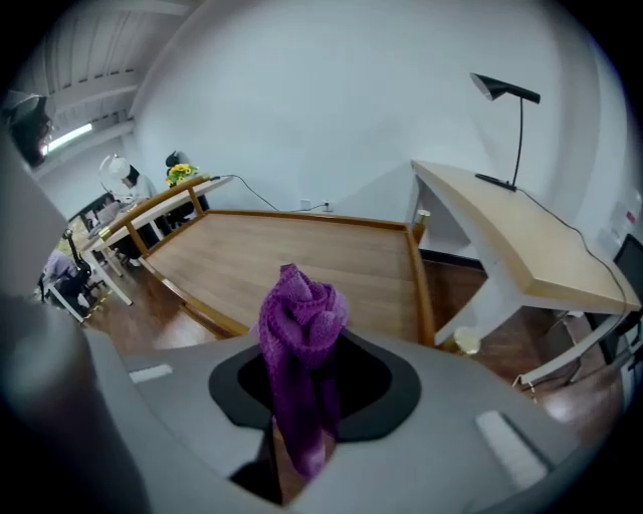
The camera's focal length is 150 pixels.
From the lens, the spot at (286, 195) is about 121.0 cm away.
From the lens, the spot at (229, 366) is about 5.5 cm away.
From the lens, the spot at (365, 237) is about 27.6 cm away.
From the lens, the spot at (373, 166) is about 84.5 cm away.
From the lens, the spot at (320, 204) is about 114.7 cm away.
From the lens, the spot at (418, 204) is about 85.4 cm away.
